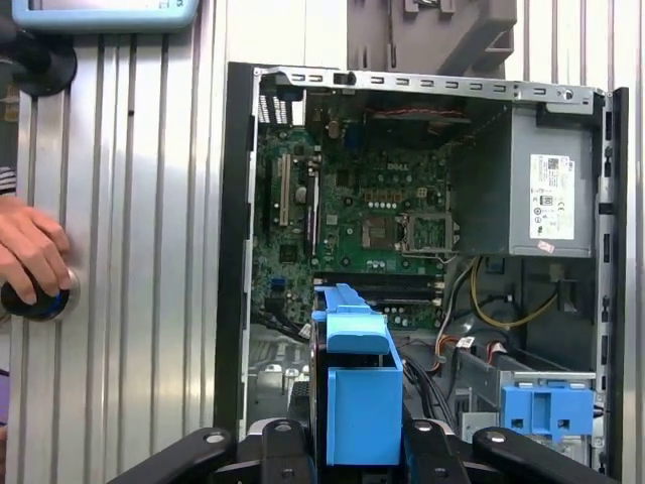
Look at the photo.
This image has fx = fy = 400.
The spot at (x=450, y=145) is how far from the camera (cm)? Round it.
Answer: 50 centimetres
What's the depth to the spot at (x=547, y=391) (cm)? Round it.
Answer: 35 centimetres
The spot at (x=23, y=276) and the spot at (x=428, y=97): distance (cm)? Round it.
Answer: 46 centimetres
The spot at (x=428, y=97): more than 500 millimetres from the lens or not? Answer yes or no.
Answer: No
